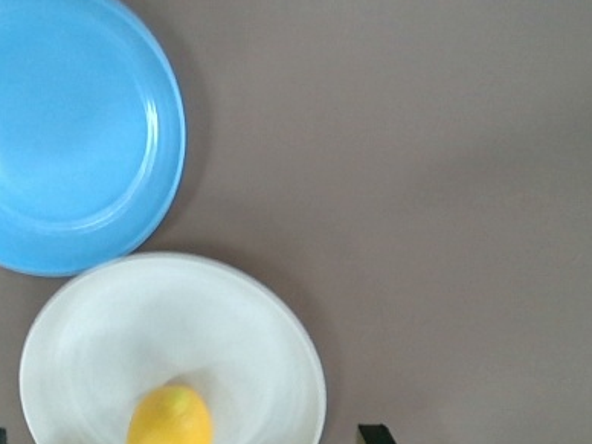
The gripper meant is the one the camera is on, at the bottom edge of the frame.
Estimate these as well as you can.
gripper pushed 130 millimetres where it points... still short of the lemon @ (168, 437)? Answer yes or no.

Yes.

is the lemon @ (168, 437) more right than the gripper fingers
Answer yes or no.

No.

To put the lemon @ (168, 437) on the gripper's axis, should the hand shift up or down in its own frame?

Down.

